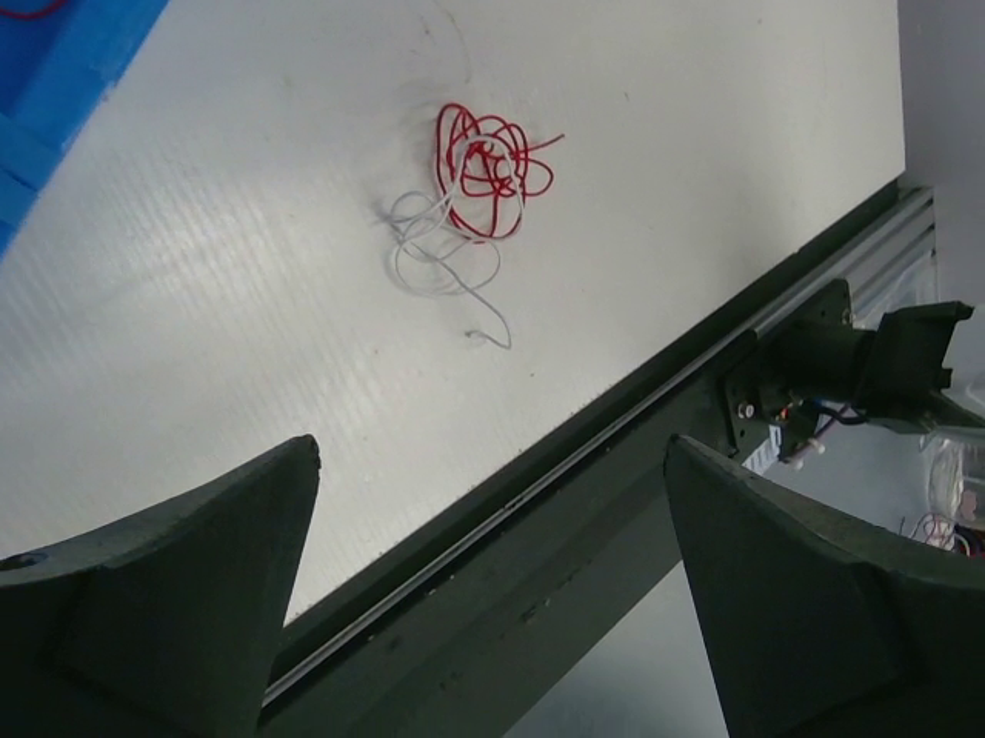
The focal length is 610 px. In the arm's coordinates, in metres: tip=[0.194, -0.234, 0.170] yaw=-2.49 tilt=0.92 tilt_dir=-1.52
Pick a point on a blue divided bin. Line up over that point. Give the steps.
Blue divided bin: pixel (63, 57)
Spot straight below the gripper: (284, 366)
Error right in the image ≈ -0.075 m
Error up in the image ≈ 0.103 m
Image right, in the arm's axes = (cos(yaw), sin(yaw)) = (cos(-2.49), sin(-2.49)) = (-0.795, -0.606)
Image up, in the arm's axes = (-sin(yaw), cos(yaw)) = (0.606, -0.795)
Move = error right × image right + error up × image up = -0.075 × (-0.795, -0.606) + 0.103 × (0.606, -0.795) = (0.122, -0.036) m
Goal = tip + move = (0.194, -0.234) + (0.122, -0.036) = (0.316, -0.270) m
Distance to move = √(0.122² + (-0.036)²) = 0.127 m
Lined up before the move (within 0.02 m)? 0.127 ≥ 0.02, so no
